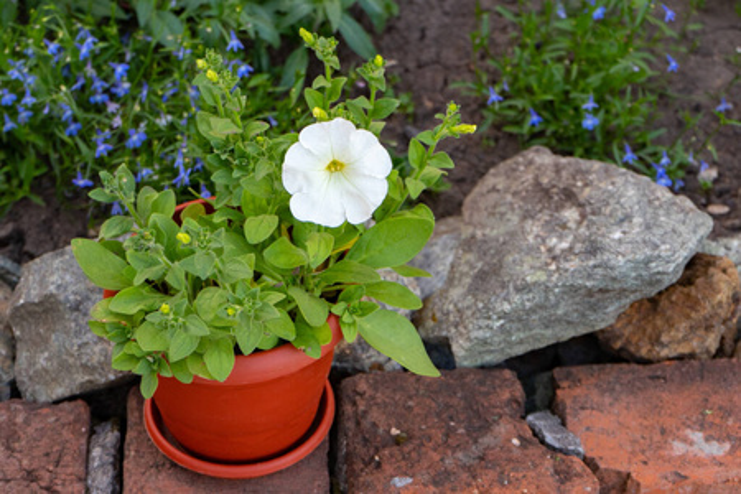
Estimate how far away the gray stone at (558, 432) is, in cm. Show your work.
Opposite edges: (535, 412), (580, 458)
Physical size: about 19.5 cm
Size in pixels = sqrt((580 - 535)^2 + (458 - 412)^2) = 64 px
Focal length: about 860 px
Depth = focal length * physical size / size in pixels = 860 * 19.5 / 64 = 262.0 cm
